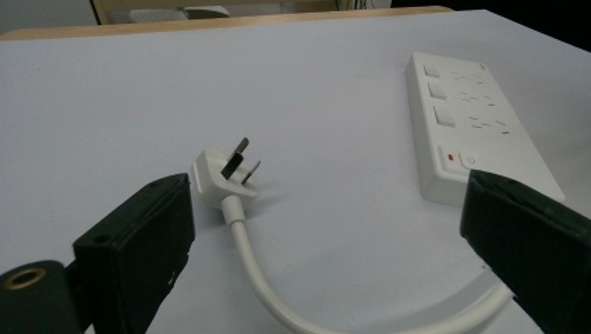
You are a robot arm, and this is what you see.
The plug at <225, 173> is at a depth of 178mm.
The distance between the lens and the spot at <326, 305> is 157mm.
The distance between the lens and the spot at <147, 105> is 269mm.
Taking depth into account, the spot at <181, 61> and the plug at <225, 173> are 211mm apart.
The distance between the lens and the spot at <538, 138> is 288mm.
